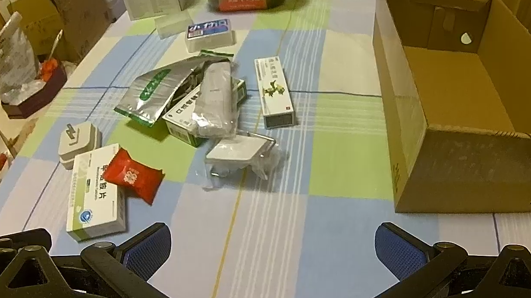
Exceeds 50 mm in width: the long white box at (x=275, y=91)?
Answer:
no
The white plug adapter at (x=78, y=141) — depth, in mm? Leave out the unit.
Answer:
395
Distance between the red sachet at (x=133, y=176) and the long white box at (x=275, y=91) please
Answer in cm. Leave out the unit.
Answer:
21
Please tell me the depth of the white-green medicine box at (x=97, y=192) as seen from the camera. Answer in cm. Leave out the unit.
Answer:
34
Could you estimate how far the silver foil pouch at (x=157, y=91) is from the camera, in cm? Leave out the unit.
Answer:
42
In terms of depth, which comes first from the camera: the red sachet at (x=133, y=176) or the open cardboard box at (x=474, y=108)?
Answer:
red sachet
